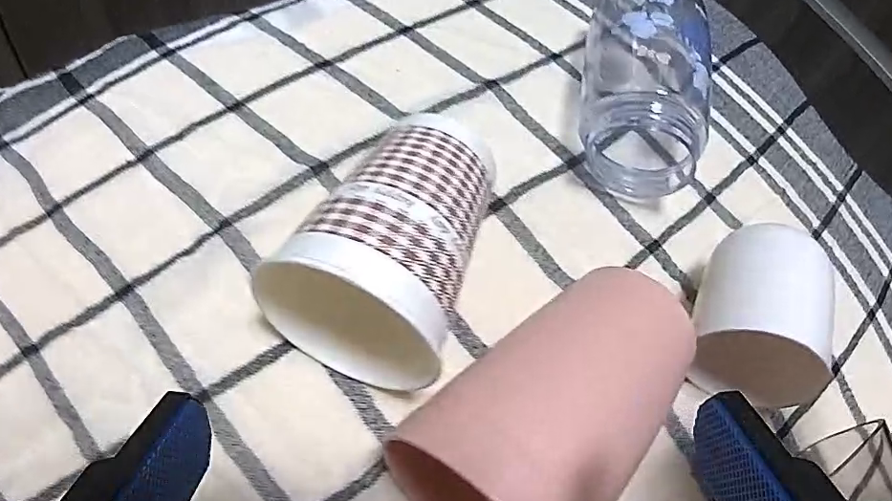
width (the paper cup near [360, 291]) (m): 0.06
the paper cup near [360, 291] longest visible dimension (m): 0.10
